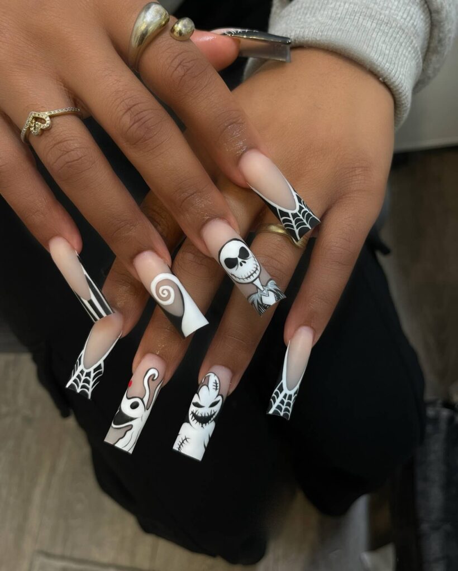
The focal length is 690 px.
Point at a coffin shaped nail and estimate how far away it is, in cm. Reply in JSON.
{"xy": [137, 403], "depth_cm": 20.1}
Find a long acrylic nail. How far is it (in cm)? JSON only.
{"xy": [241, 265], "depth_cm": 19.5}
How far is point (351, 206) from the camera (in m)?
0.219
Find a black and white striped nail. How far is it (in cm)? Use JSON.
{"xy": [78, 279], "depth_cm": 20.1}
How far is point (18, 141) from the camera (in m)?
0.209
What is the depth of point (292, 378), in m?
0.209
